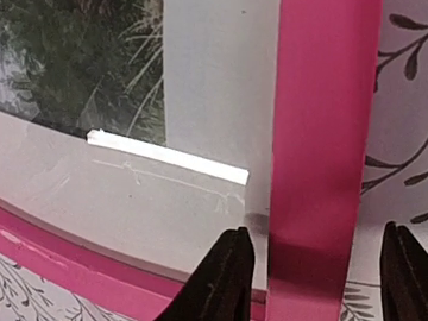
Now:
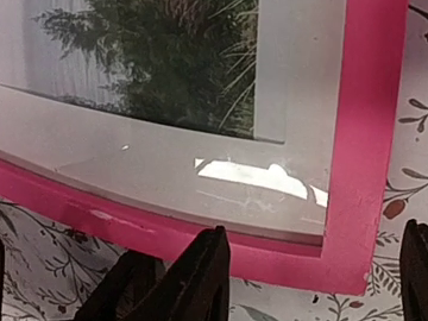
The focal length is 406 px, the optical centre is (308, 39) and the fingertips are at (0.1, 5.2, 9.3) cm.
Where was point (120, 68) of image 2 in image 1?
[13, 56]
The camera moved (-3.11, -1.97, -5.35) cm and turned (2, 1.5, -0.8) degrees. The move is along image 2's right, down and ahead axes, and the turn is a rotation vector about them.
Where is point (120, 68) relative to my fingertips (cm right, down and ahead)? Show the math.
Match in image 1: (13, 56)
Lens distortion: too large to triangulate
Depth by eye ≈ 15.9 cm
Right of the camera ≈ -8.0 cm
Down from the camera ≈ 1.2 cm
Offset = (right, down, depth) - fingertips = (-8.0, 1.2, 15.9) - (0.1, 5.2, 9.3) = (-8.1, -4.0, 6.6) cm
If I closed now, would that point be between the fingertips? no
